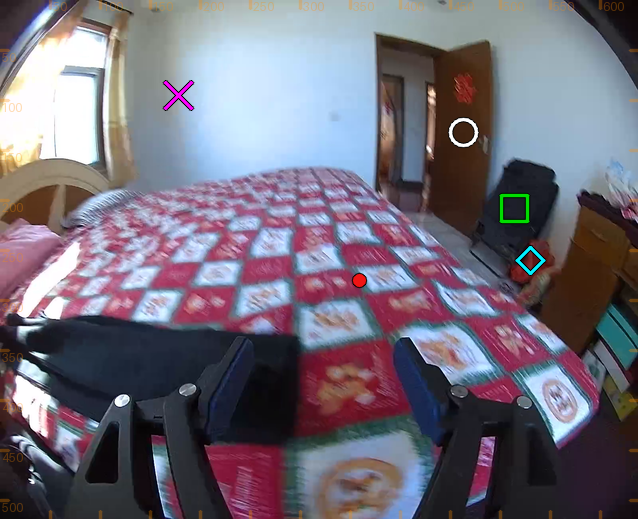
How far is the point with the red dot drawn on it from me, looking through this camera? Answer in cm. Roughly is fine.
35cm
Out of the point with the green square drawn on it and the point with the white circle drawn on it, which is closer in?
the point with the green square drawn on it
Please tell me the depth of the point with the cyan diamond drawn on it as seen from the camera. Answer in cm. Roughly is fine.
110cm
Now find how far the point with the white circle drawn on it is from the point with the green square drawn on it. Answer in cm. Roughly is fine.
95cm
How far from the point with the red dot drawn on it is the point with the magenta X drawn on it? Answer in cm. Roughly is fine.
248cm
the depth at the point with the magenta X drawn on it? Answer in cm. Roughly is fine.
155cm
